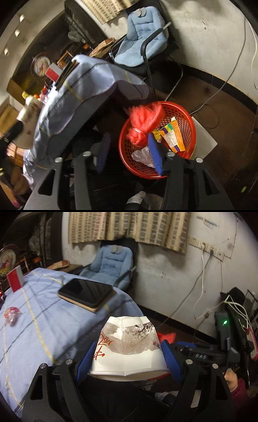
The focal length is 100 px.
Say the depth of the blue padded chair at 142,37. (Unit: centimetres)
77.3
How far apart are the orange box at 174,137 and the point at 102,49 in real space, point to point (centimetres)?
162.8
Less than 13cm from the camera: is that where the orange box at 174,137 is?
No
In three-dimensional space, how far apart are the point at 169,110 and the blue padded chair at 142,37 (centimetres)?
86.7
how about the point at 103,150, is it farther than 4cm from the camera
Yes
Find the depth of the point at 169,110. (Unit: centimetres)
27.1
